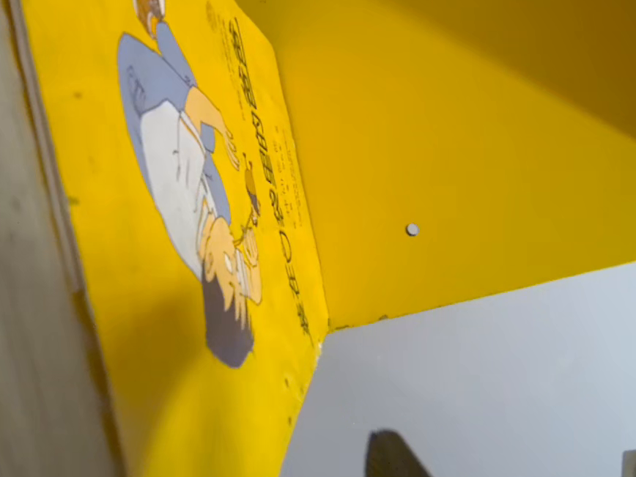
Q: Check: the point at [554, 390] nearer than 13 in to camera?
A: No
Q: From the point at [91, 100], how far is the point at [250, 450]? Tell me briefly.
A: Close to 2.9 in.
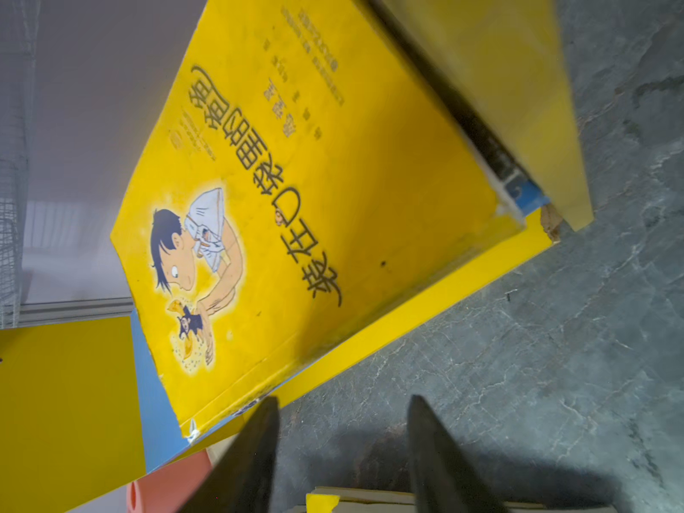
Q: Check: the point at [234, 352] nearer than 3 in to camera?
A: No
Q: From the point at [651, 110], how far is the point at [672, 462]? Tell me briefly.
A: Close to 7.7 in.
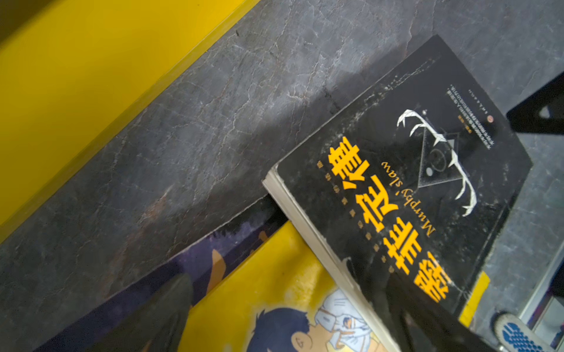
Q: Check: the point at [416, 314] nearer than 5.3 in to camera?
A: Yes
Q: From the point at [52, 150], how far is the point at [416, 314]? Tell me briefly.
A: Close to 9.9 in.
